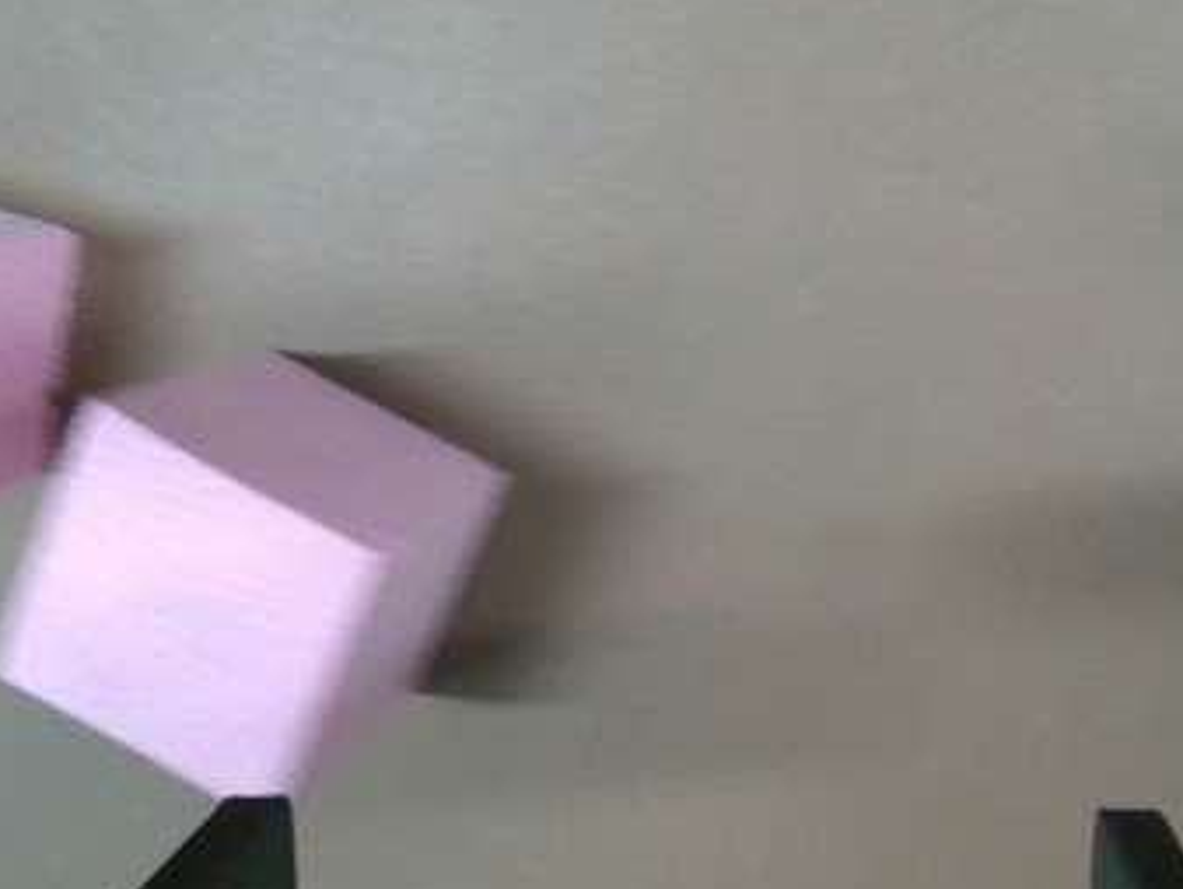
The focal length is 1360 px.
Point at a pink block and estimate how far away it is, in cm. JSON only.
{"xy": [250, 565], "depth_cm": 24.3}
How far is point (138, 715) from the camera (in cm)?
25.2
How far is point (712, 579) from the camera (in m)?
0.296
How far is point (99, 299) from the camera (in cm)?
30.9
